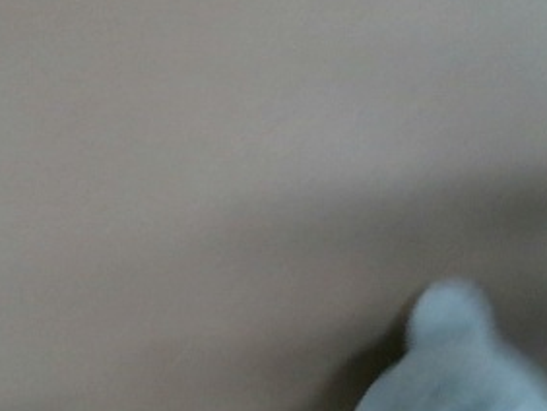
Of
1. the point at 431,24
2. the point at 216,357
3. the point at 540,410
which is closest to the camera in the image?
the point at 540,410

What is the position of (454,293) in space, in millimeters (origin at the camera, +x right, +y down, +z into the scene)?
(79, 39, 344)

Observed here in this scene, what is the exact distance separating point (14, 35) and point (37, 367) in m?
0.138

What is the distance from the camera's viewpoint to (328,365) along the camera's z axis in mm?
331

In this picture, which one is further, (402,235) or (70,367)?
(402,235)

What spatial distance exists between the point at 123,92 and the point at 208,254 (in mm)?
78

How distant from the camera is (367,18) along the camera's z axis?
335 mm

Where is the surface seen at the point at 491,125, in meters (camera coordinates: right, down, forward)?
(0.095, -0.035, 0.348)

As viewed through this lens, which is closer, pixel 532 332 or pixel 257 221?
pixel 257 221

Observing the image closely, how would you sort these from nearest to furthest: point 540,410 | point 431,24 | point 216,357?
1. point 540,410
2. point 216,357
3. point 431,24

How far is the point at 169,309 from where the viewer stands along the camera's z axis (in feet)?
1.035

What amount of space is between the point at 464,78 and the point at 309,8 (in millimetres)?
76

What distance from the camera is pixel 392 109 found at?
0.338m

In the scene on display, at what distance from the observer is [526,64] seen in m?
0.352

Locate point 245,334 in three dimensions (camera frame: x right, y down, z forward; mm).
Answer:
(-13, 55, 323)

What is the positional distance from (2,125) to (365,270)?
16.7 centimetres

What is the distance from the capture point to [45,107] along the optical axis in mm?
304

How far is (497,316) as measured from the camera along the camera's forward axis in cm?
34.9

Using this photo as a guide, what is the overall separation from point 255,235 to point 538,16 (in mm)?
161

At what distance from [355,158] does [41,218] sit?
13.7 cm

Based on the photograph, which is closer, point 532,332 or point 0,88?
point 0,88

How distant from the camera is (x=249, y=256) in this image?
0.323m

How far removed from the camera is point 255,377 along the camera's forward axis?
0.324 meters
